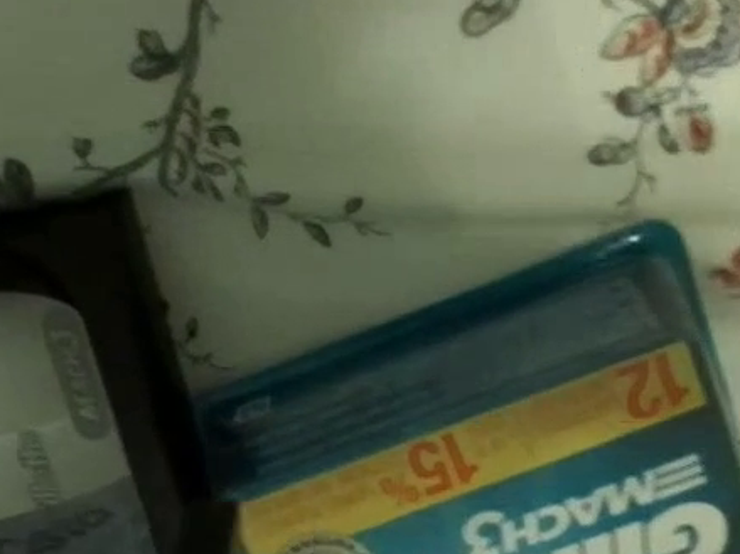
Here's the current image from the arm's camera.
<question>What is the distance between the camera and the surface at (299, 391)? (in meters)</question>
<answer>0.238</answer>
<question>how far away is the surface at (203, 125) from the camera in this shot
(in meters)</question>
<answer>0.228</answer>
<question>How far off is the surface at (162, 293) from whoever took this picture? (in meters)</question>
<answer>0.239</answer>
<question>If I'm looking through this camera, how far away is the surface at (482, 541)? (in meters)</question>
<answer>0.236</answer>
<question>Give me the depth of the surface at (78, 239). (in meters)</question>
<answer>0.226</answer>
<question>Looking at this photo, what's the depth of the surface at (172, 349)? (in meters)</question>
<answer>0.241</answer>
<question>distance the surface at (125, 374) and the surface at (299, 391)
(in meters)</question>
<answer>0.033</answer>
